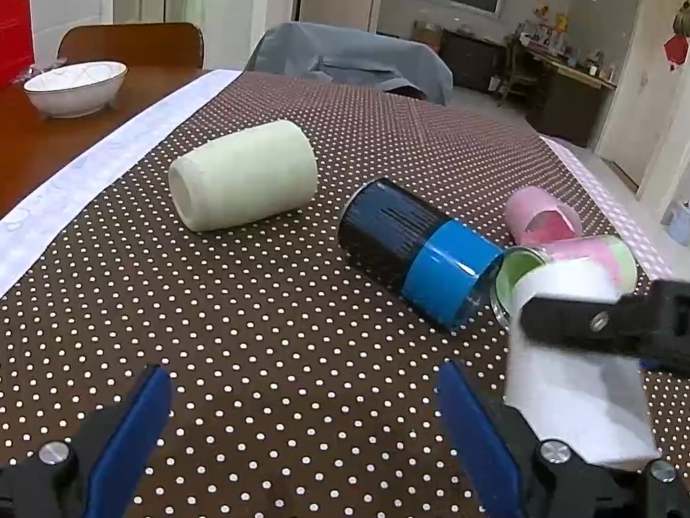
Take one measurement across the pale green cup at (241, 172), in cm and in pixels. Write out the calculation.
Real span: about 7.2 cm
Endpoints: (230, 134), (257, 221)
Span in the image = sqrt((257 - 230)^2 + (221 - 134)^2) = 91 px
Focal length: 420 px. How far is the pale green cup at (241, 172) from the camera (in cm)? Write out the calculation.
Depth = focal length * real span / span in the image = 420 * 7.2 / 91 = 33.2 cm
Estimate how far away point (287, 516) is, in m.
0.164
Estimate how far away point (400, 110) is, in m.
0.657
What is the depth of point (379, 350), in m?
0.253
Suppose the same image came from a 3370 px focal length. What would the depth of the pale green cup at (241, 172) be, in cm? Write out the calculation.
Depth = focal length * real span / span in the image = 3370 * 7.2 / 91 = 266.6 cm
